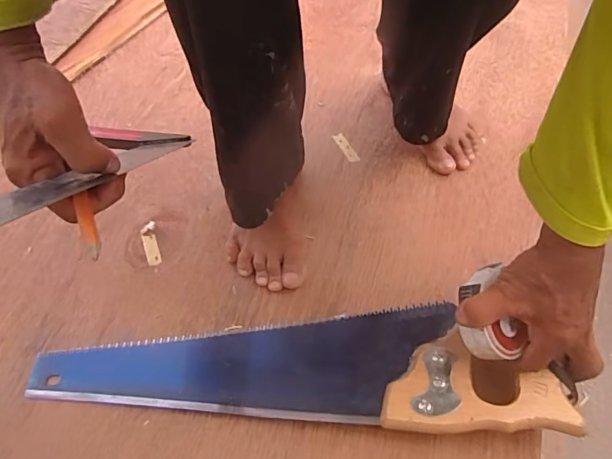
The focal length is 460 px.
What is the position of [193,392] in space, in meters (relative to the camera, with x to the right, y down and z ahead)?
(-0.113, 0.163, 0.463)

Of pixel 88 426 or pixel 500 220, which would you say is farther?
pixel 500 220

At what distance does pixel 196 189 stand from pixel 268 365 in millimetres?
280

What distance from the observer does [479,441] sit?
43.8cm

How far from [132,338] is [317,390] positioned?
213 mm

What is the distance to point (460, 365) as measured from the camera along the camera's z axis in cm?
43.7

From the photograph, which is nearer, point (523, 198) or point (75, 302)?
point (75, 302)

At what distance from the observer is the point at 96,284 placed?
0.549 meters

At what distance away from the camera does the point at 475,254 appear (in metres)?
0.563

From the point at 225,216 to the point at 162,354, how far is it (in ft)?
0.642

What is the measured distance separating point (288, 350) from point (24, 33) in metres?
0.348

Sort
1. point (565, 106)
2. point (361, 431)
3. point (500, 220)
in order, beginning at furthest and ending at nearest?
point (500, 220), point (361, 431), point (565, 106)

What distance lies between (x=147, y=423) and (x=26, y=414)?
0.124 m

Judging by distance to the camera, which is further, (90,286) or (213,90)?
(90,286)

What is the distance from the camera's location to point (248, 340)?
0.485 meters

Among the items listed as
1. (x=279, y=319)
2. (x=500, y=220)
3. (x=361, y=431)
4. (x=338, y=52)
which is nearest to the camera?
(x=361, y=431)

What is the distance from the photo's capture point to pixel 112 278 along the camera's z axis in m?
0.554

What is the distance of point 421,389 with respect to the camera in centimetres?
42.8

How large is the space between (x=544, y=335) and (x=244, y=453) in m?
0.289

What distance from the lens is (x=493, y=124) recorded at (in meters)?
0.696

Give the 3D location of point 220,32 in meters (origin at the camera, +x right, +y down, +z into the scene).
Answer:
(-0.068, -0.158, 0.371)

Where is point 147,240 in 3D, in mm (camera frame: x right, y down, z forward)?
(-200, 13, 585)

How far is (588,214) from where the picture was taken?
0.331 meters
